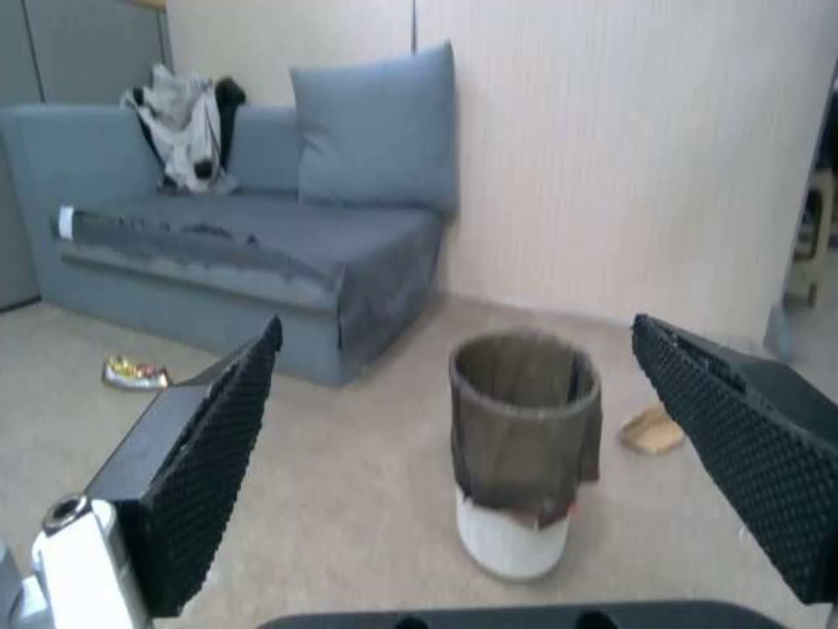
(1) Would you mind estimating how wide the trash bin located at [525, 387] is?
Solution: 229 mm
